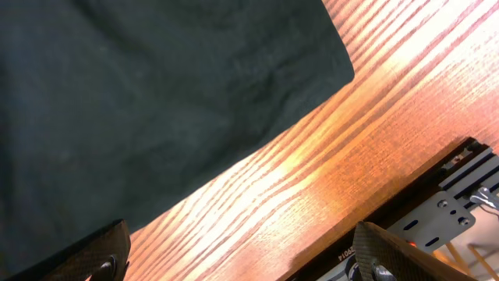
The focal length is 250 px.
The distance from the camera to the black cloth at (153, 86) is 19.5 cm.
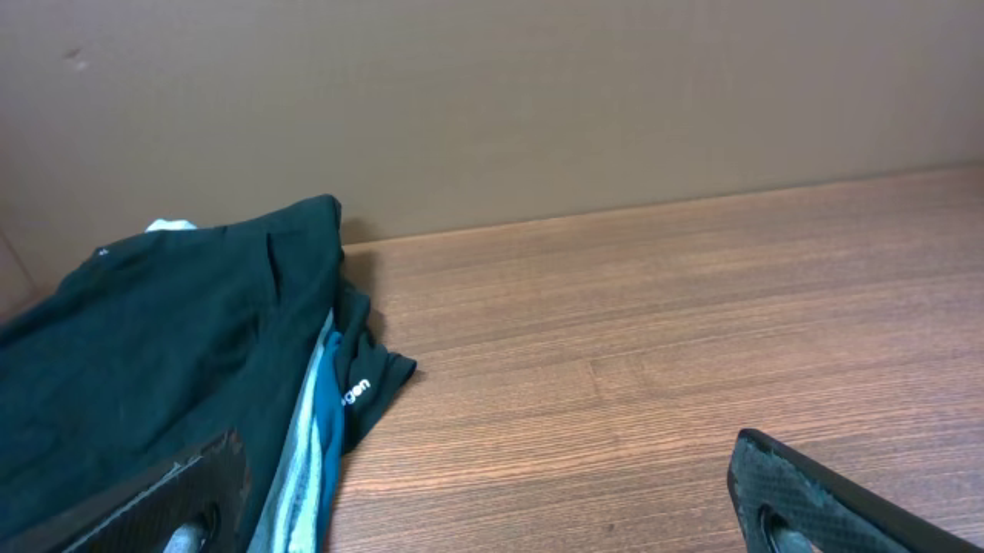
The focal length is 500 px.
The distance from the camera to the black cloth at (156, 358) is 34.9 cm.
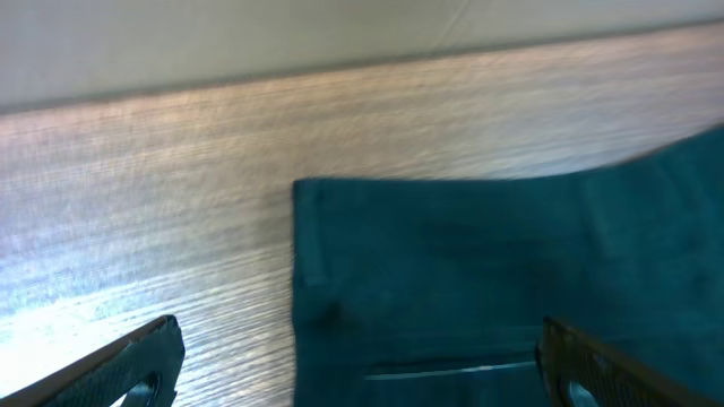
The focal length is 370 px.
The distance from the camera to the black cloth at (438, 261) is 19.9 cm.
